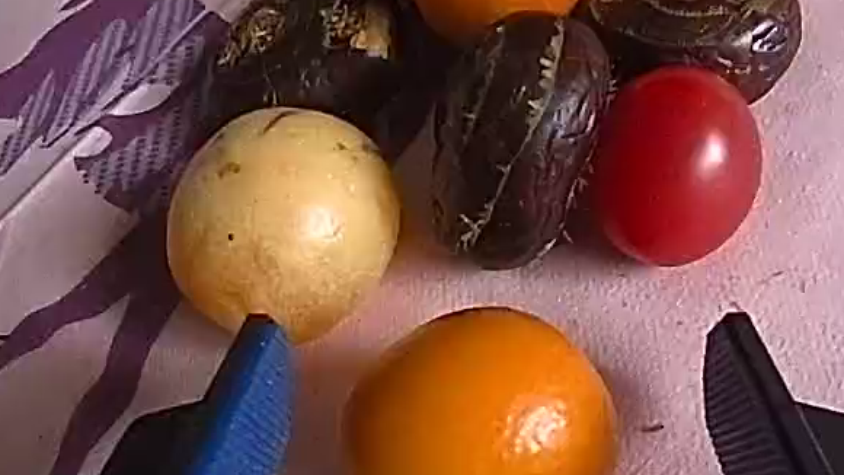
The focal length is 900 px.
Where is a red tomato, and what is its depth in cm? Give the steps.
Location: (675, 166)
Endpoints: (650, 263), (704, 68)
Span in pixels = sqrt((704 - 650)**2 + (263 - 68)**2) = 202 px
Real span ~ 3.2 cm
Depth = focal length * real span / span in pixels = 900 * 3.2 / 202 = 14.3 cm
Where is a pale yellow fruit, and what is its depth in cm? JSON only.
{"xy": [283, 225], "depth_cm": 14.0}
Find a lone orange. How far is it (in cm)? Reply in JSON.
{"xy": [479, 433], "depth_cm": 10.5}
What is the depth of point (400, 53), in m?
0.180
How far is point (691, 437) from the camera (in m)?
0.127
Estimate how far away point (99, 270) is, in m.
0.180
